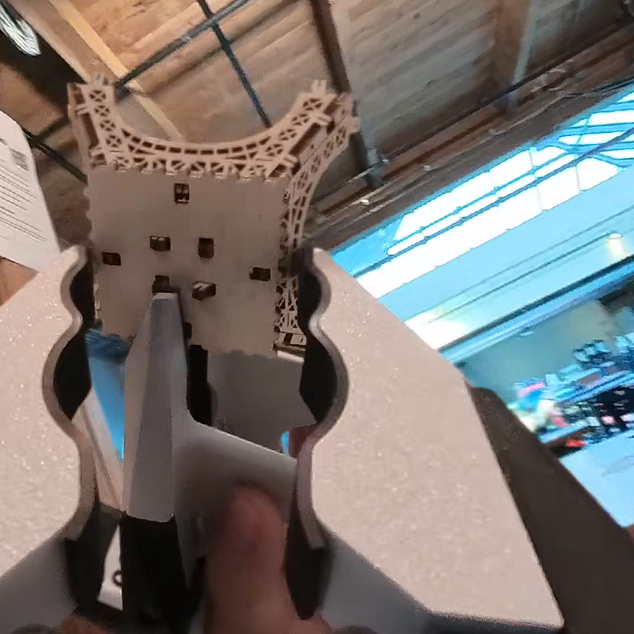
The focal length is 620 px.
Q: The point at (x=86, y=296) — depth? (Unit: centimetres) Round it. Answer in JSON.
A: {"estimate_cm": 12}
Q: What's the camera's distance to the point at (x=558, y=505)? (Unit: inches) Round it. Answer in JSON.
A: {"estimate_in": 3}
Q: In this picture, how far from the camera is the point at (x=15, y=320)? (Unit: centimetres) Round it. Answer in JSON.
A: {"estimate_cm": 10}
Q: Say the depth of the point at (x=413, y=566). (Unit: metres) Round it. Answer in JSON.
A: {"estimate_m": 0.07}
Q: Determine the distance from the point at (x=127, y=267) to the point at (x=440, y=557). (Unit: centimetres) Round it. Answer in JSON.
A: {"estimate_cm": 10}
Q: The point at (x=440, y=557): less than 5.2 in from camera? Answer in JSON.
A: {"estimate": true}
